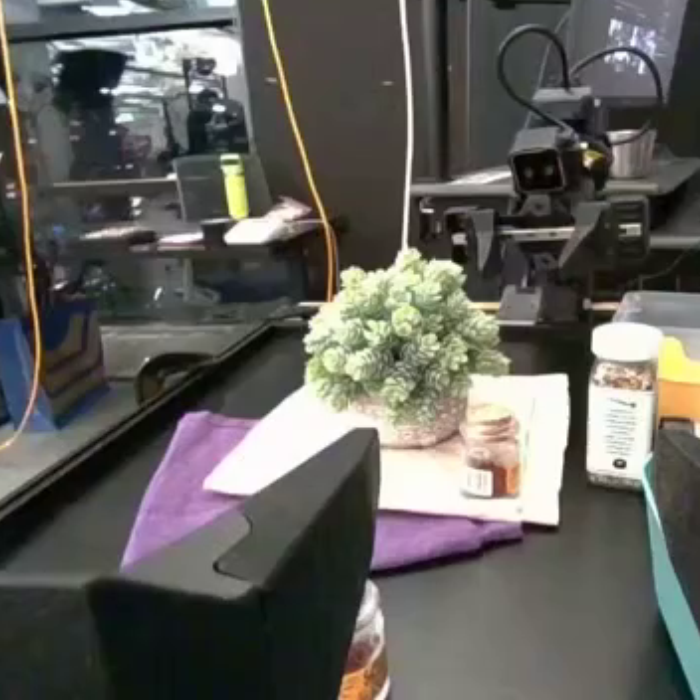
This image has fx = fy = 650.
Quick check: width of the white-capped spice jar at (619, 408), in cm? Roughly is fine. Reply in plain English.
The span of the white-capped spice jar at (619, 408) from edge to edge is 4 cm.
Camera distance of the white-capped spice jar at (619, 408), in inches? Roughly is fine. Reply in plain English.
In this image, the depth of the white-capped spice jar at (619, 408) is roughly 17 in.
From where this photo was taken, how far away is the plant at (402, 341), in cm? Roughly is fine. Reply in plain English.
The camera sees the plant at (402, 341) at a depth of 44 cm.
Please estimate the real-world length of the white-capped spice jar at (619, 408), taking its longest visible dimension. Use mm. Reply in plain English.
The true length of the white-capped spice jar at (619, 408), not its pixel size, is 114 mm.
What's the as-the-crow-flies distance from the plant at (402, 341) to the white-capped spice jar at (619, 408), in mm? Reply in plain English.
Measured point to point, the plant at (402, 341) and the white-capped spice jar at (619, 408) are 151 mm apart.
